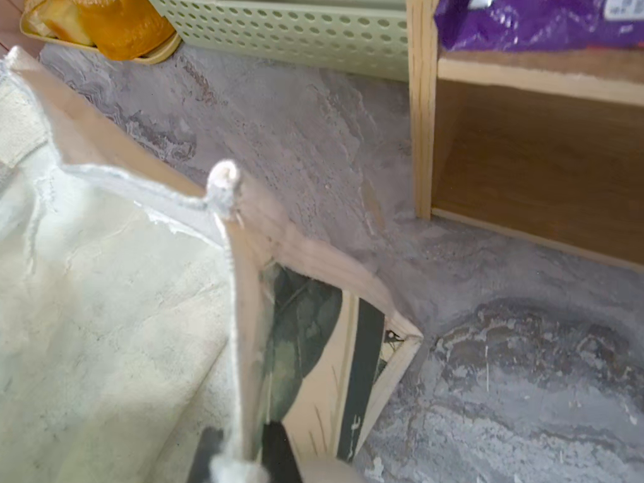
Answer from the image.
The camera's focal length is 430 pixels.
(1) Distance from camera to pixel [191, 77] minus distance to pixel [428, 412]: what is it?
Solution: about 131 mm
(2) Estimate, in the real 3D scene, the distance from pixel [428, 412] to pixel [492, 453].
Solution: about 39 mm
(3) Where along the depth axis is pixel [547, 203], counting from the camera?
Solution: about 309 mm
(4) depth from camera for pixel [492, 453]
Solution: about 292 mm
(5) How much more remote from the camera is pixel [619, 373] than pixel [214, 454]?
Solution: about 213 mm
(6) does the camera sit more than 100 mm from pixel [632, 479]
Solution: yes
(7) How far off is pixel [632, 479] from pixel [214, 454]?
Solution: about 282 mm
